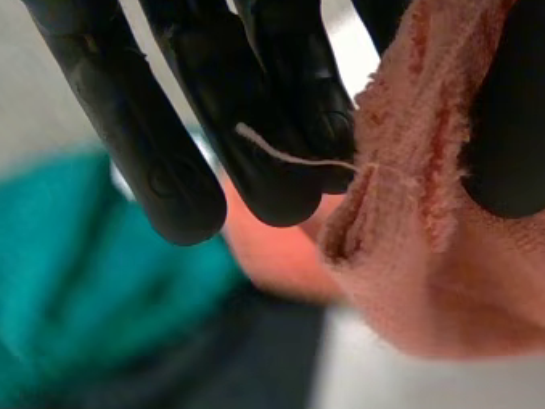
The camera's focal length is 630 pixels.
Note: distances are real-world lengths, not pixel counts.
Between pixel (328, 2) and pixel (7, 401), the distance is 49 centimeters.
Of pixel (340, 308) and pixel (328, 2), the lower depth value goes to pixel (340, 308).
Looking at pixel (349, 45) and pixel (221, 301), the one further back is pixel (349, 45).
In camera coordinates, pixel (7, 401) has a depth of 30 centimeters.
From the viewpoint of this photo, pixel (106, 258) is 30 centimeters away.
